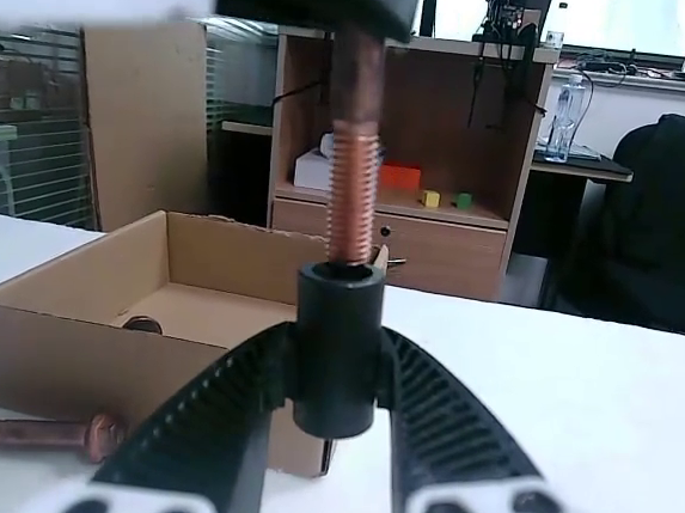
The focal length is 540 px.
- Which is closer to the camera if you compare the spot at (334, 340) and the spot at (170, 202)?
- the spot at (334, 340)
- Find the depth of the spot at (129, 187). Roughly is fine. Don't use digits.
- one hundred nineteen centimetres
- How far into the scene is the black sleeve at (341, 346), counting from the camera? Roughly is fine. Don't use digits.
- twelve centimetres
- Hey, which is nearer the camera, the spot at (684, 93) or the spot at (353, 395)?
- the spot at (353, 395)
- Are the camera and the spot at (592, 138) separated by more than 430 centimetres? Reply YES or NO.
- NO
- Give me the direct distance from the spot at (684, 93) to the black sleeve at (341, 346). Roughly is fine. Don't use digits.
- two hundred nine centimetres
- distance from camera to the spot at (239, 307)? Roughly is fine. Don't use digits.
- thirty-five centimetres
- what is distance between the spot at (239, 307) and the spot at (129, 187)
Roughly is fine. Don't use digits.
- ninety-four centimetres
